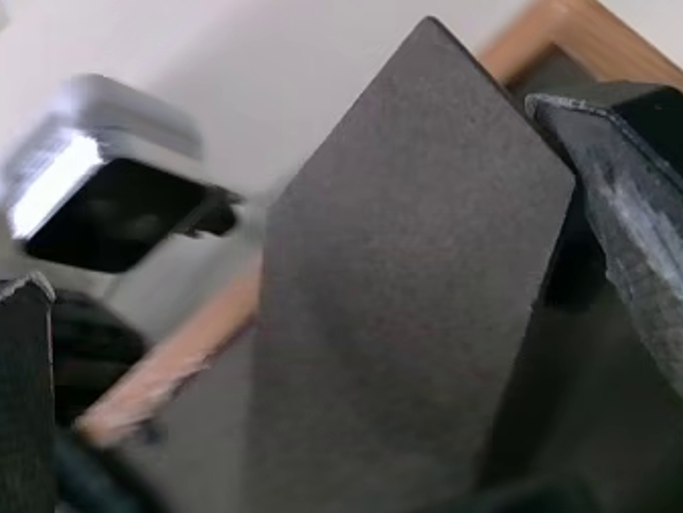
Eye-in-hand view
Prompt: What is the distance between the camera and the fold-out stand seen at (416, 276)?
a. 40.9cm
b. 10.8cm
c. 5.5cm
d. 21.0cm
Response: b

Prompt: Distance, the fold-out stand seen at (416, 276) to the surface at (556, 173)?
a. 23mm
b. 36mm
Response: a

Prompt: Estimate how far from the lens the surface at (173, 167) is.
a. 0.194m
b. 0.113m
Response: a

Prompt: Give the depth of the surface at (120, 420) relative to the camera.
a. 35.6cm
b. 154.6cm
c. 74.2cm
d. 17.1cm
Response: d

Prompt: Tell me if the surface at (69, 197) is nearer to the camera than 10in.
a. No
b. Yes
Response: b

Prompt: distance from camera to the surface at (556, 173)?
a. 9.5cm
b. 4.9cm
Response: a

